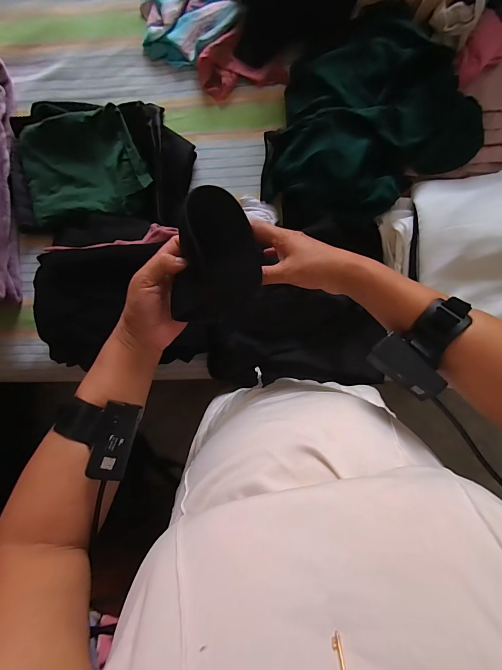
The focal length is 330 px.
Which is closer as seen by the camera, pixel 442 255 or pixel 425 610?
pixel 425 610

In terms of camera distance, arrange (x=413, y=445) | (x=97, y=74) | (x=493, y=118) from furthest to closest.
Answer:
1. (x=97, y=74)
2. (x=493, y=118)
3. (x=413, y=445)

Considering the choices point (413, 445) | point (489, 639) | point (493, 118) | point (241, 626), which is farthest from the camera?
point (493, 118)

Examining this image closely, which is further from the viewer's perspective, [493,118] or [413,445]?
[493,118]

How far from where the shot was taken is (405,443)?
12.49 inches

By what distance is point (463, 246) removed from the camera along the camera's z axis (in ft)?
1.840

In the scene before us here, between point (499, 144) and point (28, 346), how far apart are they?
1048 millimetres

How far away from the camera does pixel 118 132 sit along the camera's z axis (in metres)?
0.645

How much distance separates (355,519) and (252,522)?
0.071 m

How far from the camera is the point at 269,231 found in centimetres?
37.7

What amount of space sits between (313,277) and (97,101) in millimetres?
673

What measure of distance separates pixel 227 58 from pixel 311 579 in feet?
2.777

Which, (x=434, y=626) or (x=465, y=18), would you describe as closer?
(x=434, y=626)

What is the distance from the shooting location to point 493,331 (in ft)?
0.940

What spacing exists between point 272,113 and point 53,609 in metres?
0.804

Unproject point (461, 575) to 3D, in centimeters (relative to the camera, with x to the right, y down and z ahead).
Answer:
(11.6, 13.2, 17.8)

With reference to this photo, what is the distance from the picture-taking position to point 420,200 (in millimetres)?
598

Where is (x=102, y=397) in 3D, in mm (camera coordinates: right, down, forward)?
(-149, 62, 327)

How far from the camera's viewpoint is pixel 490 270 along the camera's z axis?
1.824 feet

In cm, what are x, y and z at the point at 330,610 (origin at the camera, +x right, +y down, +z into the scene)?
(4.5, 15.5, 18.4)

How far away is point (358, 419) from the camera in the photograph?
324 mm

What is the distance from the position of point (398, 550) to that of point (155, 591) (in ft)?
0.510

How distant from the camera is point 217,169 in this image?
69.1 centimetres
